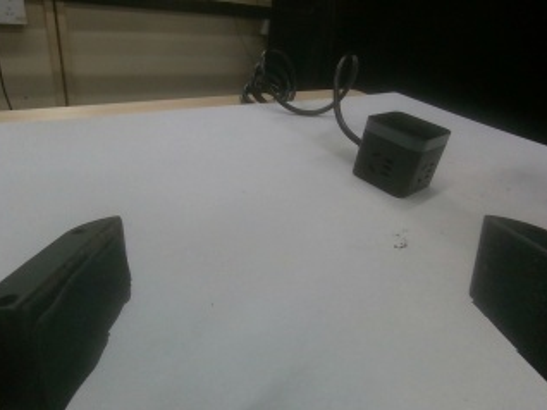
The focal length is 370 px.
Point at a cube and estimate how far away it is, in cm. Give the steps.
Position in the image: (399, 154)
Endpoints: (361, 138), (434, 168)
Apparent span = √((434 - 361)² + (168 - 138)²) = 79 px
Physical span ≈ 7.2 cm
Distance from the camera = focal length · physical span / apparent span = 370 · 7.2 / 79 = 33.7 cm
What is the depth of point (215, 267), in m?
0.222
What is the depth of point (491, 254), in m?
0.084
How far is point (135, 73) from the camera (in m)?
1.489
